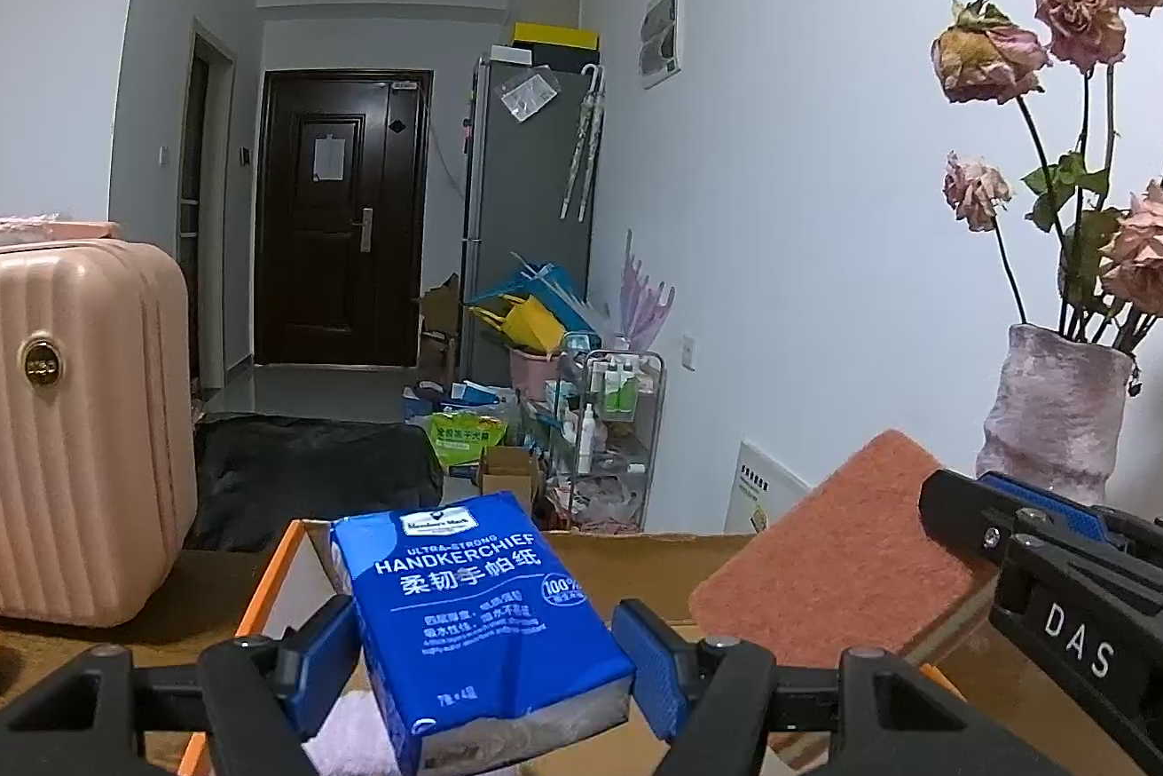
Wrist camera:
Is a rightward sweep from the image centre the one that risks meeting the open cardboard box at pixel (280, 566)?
no
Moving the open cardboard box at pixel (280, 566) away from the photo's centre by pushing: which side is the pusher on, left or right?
right
